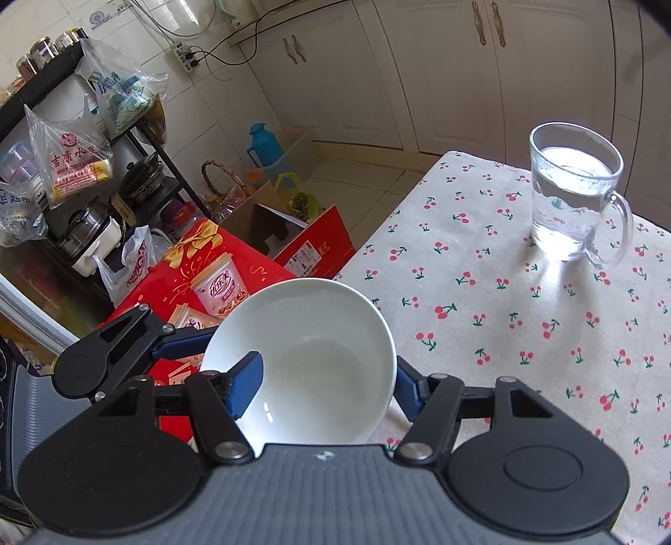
**Question:** Give me the depth of the cluttered shelf at 84,167. Use inches. Leave out the unit.
**Answer:** 28.6

**Question:** From this vantage point, how far off is pixel 415,136 (inches)? Leave out the unit.
**Answer:** 43.0

**Question:** How far away does the bowl at 310,369 sit from the point where this was shot (inches)? Leave out the unit.
**Answer:** 6.4

**Question:** From this vantage point, how far off is pixel 512,58 (inches)? Leave out the unit.
**Answer:** 22.7

**Question:** Pixel 414,349 — depth (inches)? Leave out the unit.
**Answer:** 8.7

**Question:** Camera distance of pixel 329,20 (inches)? Leave out the unit.
**Answer:** 32.8

**Question:** How far is pixel 396,117 from where the picture was taken (inches)? Leave out the unit.
**Answer:** 42.2

